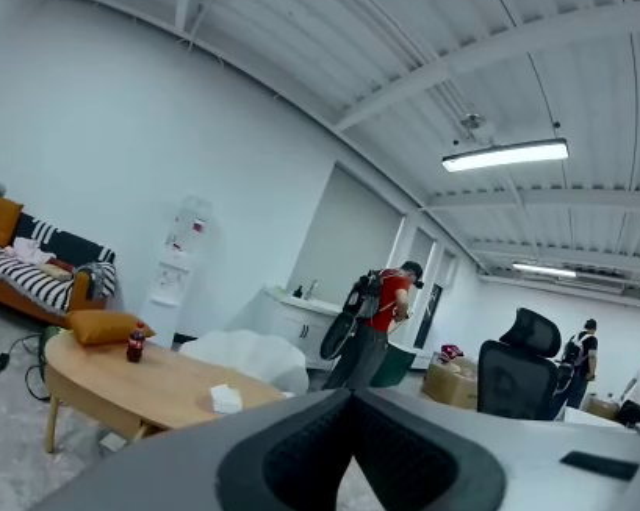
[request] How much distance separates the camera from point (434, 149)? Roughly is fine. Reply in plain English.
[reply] Around 2.4 m.
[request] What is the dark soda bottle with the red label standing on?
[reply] The wooden table
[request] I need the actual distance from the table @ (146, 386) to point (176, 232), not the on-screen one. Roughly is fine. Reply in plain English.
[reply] Estimated: 1.4 m.
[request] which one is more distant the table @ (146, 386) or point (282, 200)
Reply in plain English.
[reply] Point (282, 200) is farther.
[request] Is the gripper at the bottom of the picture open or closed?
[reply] It looks open
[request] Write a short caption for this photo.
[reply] Two people wearing backpacks work in a bright white room with a sofa, a water dispenser and an office chair.
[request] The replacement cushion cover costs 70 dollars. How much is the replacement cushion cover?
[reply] The replacement cushion cover costs 70 dollars.
